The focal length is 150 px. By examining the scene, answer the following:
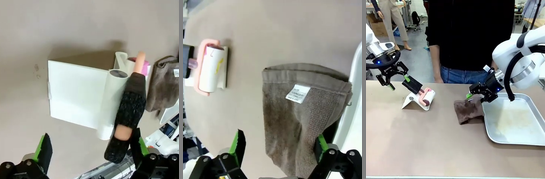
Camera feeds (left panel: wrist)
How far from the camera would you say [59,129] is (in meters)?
0.279

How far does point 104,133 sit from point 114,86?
80 mm

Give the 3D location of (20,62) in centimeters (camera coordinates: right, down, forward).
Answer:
(-9.0, -3.6, 17.4)

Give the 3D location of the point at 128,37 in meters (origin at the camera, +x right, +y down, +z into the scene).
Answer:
(0.076, -0.099, 0.257)

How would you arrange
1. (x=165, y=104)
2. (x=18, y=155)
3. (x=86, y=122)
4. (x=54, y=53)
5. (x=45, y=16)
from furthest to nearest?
(x=165, y=104)
(x=18, y=155)
(x=86, y=122)
(x=54, y=53)
(x=45, y=16)

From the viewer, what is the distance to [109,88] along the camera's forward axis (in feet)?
0.576

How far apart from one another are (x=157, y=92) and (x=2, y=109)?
0.395 metres

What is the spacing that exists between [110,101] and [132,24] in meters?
0.159

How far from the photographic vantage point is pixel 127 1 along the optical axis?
215mm

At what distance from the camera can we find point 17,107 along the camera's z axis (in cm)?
20.4

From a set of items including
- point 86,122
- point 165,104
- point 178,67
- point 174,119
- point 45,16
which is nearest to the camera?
point 45,16

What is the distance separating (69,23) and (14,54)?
0.085m

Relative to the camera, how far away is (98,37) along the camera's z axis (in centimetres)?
22.2

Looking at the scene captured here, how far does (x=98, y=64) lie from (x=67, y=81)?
0.244 feet

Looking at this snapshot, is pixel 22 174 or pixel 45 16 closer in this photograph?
pixel 22 174

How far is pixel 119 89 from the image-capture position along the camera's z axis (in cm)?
17.0

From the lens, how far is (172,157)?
86 mm

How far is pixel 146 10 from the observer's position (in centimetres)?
24.8

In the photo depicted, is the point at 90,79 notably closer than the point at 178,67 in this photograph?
Yes

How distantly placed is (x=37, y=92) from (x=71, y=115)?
0.215 feet

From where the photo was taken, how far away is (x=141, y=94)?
13.5cm

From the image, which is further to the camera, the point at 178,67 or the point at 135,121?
the point at 178,67

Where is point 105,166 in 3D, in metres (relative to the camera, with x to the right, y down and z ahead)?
(0.118, 0.515, 0.883)
